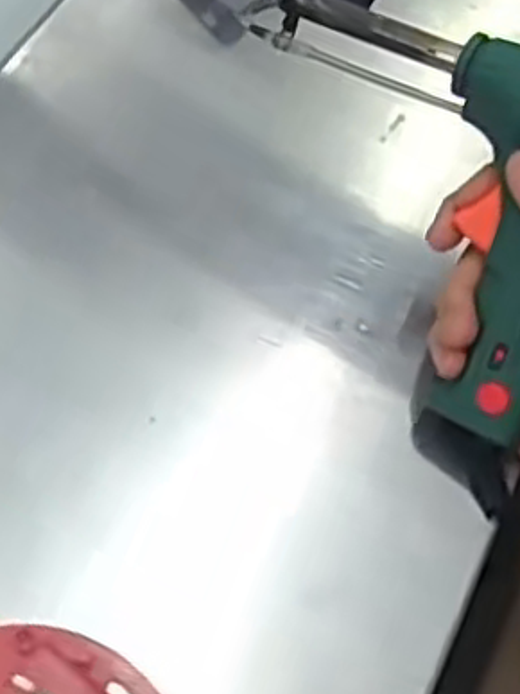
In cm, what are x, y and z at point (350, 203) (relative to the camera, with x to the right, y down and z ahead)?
(4.9, -7.9, 57.9)

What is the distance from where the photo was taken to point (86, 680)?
1.227 ft

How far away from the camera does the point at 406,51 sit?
431 millimetres

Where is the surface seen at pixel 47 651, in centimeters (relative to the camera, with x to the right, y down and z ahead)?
(-7.3, 10.2, 37.8)

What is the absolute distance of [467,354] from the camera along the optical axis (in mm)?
415

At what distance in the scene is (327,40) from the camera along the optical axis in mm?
447

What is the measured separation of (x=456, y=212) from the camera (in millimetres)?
426

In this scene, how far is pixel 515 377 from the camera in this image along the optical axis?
1.356ft

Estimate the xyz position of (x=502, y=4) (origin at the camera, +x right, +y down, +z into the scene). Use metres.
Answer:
(0.132, -0.185, 0.565)

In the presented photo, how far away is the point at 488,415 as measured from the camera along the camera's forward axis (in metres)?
0.418

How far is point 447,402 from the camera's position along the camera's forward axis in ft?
1.403

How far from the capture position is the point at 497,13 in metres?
0.565
